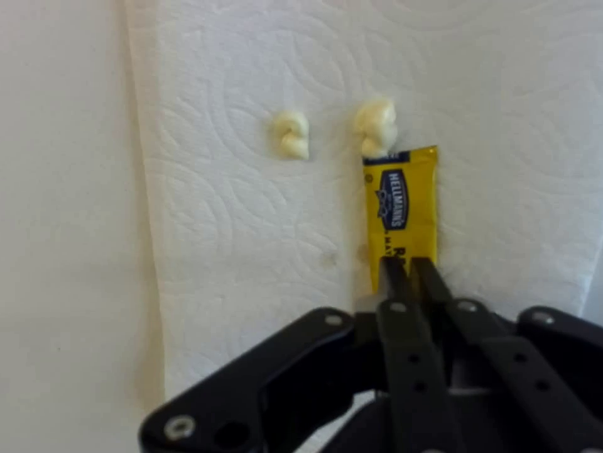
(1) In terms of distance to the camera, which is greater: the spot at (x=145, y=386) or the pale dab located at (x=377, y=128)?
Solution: the spot at (x=145, y=386)
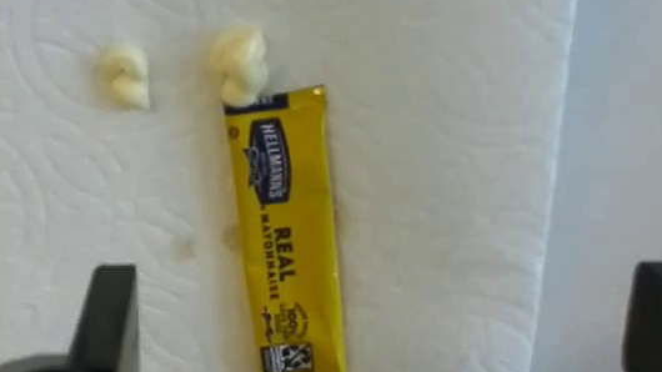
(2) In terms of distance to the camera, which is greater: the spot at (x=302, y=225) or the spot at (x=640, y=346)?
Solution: the spot at (x=302, y=225)
